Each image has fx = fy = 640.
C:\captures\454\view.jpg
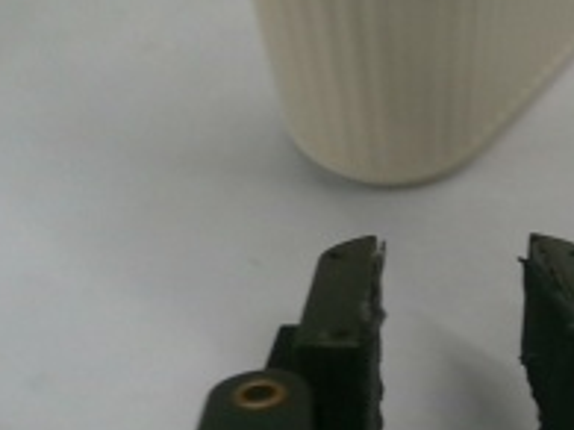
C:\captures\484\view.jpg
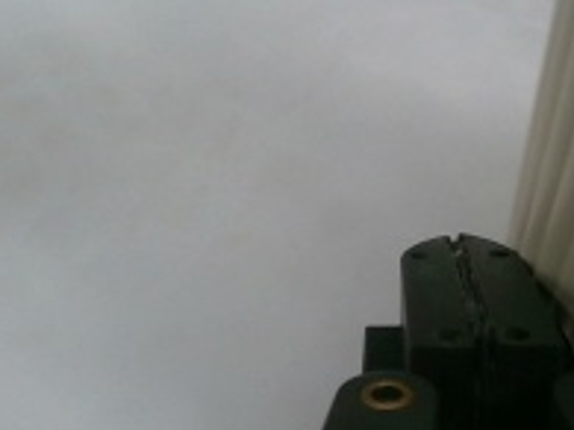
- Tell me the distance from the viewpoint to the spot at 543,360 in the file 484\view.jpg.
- I'd estimate 7.3 cm.
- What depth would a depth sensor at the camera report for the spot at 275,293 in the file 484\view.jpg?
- Close to 14.9 cm.
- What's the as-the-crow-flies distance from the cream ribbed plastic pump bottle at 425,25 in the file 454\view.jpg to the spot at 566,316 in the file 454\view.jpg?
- ~6.3 cm
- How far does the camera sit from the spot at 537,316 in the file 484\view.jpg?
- Around 7.8 cm.
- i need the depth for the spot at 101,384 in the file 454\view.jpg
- Roughly 13.6 cm.
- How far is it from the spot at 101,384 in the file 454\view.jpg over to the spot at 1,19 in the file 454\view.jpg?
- Around 12.8 cm, point to point.
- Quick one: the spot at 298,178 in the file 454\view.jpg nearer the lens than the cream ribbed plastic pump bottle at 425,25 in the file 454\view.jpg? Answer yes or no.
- No.
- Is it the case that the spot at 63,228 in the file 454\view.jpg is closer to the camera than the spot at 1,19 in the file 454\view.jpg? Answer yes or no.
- Yes.
